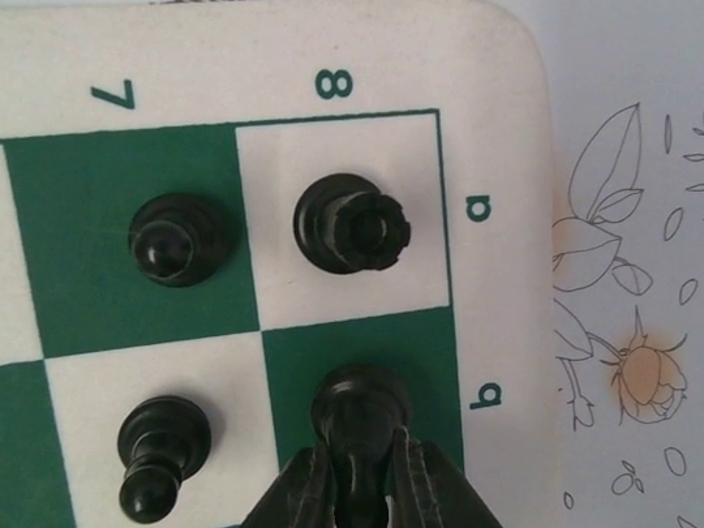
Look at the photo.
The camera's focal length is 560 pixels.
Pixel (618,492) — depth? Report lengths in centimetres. around 12 cm
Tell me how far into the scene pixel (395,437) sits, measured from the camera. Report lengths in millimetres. around 92 mm
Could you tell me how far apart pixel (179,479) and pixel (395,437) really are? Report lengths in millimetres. around 35 mm
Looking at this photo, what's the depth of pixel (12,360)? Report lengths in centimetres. around 10 cm
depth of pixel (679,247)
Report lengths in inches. around 5 in
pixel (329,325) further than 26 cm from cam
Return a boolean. false
